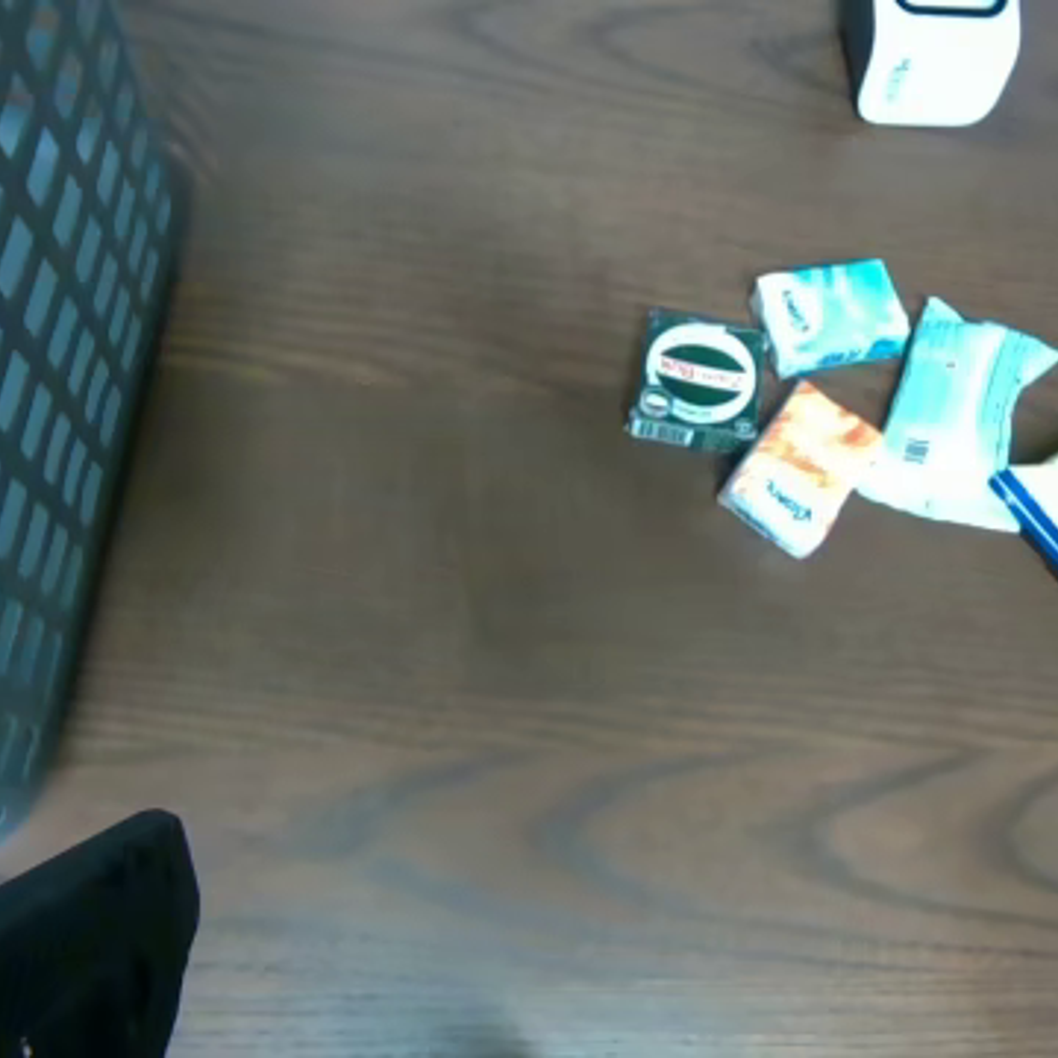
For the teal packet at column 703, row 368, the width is 57 millimeters.
